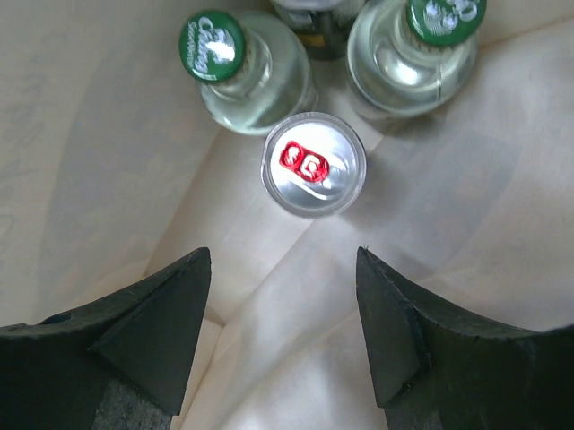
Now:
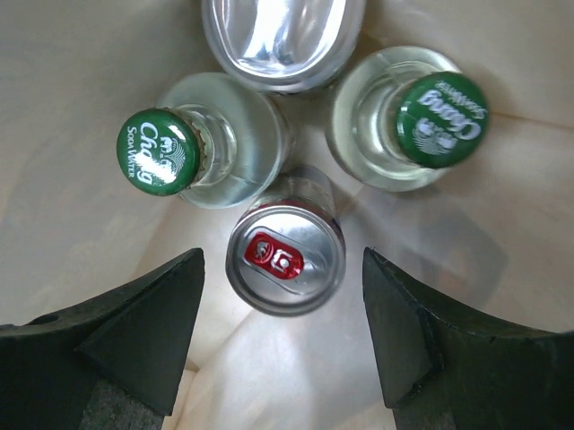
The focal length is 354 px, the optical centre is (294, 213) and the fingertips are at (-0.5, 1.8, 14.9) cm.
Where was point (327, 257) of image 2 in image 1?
[350, 164]
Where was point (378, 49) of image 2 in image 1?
out of view
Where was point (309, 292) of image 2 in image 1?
[334, 196]
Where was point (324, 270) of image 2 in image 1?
[347, 173]
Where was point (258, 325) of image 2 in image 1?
[285, 274]
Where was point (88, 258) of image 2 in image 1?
[132, 193]
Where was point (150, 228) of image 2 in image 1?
[185, 181]
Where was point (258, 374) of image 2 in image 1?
[287, 314]
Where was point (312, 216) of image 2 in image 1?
[337, 123]
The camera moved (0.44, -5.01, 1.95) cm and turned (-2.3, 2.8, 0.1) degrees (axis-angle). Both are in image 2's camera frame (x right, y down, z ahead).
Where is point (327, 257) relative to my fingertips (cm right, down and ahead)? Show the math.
Same point in image 1: (350, 164)
Lens distortion: small
Corrected for the turn = (350, 164) rotated by (2.3, -2.8, -0.1) degrees = (333, 150)
Disparity in y = 150 − 257 = -107 px
Pixels from centre = 150 − 213 = -63 px
Depth = (focal length × move down − pixels from centre × move ahead) / disparity = (354 × (-5.01) − (-63) × 1.95) / (-107) = (-1773.54 − (-122.85)) / (-107) = -1650.69 / (-107) = 15.4 cm
Right of the camera = (x − centre x) × depth / focal length = (327 − 294) × 15.4 / 354 = 1.4 cm
Down from the camera = (y − centre y) × depth / focal length = (257 − 213) × 15.4 / 354 = 1.9 cm
Offset = (right, down, depth) − fingertips = (1.4, 1.9, 15.4) − (-0.5, 1.8, 14.9) = (1.9, 0.1, 0.5) cm
Between the fingers? yes
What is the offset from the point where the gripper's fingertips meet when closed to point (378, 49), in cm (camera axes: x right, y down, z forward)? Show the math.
Same point in image 1: out of view, so can't triangulate
Depth ≈ 14.5 cm
Right of the camera = (x − centre x) × depth / focal length = (378 − 294) × 14.5 / 354 = 3.4 cm
Down from the camera = (y − centre y) × depth / focal length = (49 − 213) × 14.5 / 354 = -6.7 cm
Offset = (right, down, depth) − fingertips = (3.4, -6.7, 14.5) − (-0.5, 1.8, 14.9) = (3.9, -8.5, -0.4) cm
Between the fingers? no
